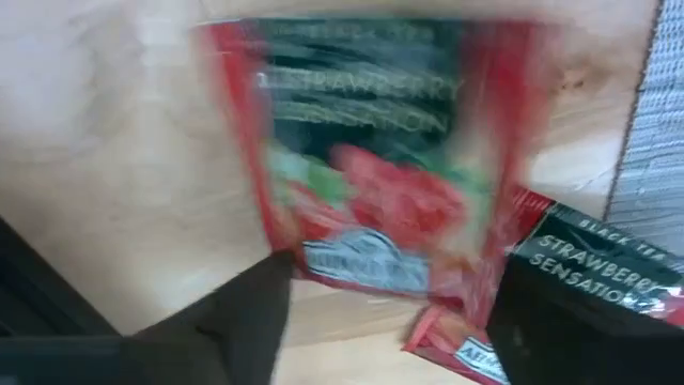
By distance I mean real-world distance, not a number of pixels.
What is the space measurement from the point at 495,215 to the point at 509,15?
0.138 ft

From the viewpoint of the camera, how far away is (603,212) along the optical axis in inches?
3.24

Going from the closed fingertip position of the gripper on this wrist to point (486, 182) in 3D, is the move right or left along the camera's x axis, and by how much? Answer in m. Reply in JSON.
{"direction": "right", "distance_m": 0.022}

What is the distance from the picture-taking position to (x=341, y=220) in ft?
0.290

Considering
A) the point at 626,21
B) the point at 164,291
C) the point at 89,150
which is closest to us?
the point at 626,21

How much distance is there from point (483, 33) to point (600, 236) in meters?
0.056

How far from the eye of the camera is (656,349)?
4.8cm

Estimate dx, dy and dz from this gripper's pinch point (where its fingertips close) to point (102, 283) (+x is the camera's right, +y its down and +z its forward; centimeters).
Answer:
(-9.6, 1.2, 1.2)

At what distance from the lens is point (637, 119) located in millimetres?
72

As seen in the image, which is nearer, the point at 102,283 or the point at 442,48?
the point at 442,48

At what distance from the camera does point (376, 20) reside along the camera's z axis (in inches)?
2.62

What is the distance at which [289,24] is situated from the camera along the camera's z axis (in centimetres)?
6.9

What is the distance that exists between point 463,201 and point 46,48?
0.100 m

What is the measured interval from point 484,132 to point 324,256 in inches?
1.98

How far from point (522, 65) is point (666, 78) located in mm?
29

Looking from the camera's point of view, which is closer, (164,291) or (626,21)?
(626,21)

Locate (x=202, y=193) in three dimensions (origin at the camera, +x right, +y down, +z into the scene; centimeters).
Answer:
(-3.8, -0.1, 9.2)

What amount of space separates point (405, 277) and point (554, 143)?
0.157 feet

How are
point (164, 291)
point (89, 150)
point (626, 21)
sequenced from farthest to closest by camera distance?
point (164, 291) > point (89, 150) > point (626, 21)

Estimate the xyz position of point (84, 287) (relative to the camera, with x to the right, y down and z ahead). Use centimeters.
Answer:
(-9.4, 3.3, 12.3)

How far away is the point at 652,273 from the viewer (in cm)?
8.6

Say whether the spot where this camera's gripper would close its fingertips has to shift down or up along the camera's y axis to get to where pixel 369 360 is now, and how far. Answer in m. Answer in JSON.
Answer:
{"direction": "down", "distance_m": 0.040}

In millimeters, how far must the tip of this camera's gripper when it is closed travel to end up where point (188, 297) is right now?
69

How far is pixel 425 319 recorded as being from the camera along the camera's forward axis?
0.115 meters

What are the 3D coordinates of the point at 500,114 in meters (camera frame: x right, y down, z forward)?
(0.032, -0.017, 0.071)

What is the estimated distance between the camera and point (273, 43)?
0.072 meters

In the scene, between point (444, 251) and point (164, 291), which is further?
point (164, 291)
